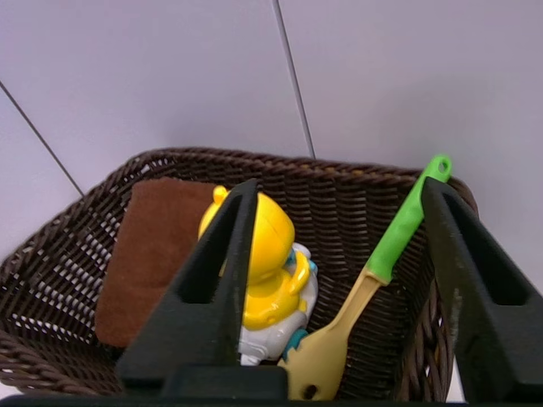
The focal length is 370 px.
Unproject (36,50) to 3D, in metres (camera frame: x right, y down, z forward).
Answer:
(-0.221, -0.145, 0.371)

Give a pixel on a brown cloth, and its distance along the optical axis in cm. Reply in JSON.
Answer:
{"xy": [150, 249], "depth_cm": 30.1}

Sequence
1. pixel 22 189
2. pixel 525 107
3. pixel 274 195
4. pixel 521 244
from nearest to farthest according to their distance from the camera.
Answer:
pixel 525 107
pixel 521 244
pixel 274 195
pixel 22 189

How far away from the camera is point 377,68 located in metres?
0.21

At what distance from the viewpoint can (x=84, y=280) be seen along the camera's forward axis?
1.071 ft

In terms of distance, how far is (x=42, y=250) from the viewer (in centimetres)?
30.8

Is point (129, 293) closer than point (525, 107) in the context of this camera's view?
No

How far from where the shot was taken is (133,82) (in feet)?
1.07

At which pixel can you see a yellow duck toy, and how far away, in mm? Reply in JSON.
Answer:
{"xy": [275, 265], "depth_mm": 229}

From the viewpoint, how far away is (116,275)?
29.7 centimetres

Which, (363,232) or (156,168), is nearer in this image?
(363,232)

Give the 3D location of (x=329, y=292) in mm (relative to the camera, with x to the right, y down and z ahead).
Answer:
(48, 74, 300)

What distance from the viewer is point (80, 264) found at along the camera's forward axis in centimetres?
32.6

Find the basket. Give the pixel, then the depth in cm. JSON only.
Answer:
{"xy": [43, 265], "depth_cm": 30.6}

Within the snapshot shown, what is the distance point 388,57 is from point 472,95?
0.05m

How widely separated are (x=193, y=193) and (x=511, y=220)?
24.3 centimetres

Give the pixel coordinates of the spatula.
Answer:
[376, 271]

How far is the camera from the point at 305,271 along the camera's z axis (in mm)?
251

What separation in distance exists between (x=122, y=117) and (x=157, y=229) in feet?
0.42

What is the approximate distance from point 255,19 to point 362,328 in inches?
8.95

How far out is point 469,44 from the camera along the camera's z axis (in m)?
0.17
